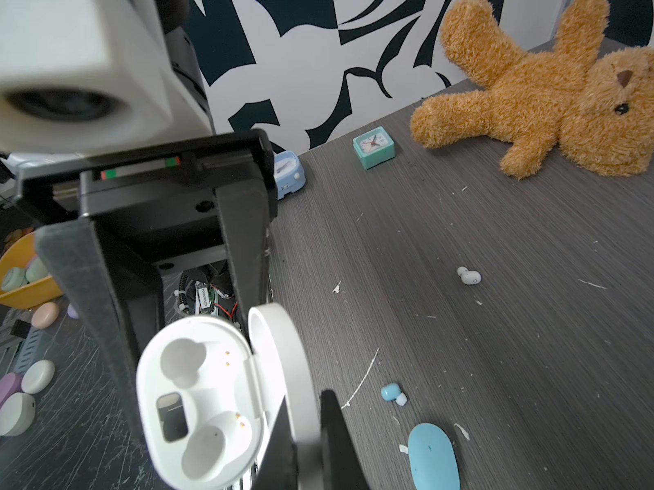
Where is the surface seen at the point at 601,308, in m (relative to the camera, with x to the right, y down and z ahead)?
(0.292, 0.064, 0.313)

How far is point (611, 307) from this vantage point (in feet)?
1.021

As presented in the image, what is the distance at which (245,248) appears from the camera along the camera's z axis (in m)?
0.109

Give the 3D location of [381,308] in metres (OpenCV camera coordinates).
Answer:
(0.070, 0.080, 0.372)

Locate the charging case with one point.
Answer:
[198,394]

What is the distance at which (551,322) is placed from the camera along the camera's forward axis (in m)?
0.316

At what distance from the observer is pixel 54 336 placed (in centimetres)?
47.8

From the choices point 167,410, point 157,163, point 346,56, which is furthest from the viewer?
point 346,56

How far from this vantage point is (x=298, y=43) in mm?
516

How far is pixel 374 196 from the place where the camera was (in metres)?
0.480

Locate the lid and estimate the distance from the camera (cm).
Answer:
[291,361], 7.5 cm

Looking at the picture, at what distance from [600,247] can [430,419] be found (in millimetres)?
280

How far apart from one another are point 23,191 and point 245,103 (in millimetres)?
531

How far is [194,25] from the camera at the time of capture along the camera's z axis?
0.445m

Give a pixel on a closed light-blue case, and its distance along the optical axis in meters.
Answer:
(434, 456), 0.257 meters

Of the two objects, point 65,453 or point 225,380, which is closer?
point 225,380

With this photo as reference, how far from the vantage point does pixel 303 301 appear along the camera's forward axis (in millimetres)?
405

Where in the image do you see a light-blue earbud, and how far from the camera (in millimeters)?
(392,393), 304 millimeters

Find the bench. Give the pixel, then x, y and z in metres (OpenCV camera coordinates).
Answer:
(571, 339), at (0.255, 0.093, 0.304)

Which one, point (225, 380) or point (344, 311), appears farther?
point (344, 311)

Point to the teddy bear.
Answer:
(571, 105)

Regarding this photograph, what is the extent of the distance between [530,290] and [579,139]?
207 millimetres

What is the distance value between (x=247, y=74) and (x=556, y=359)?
616 mm
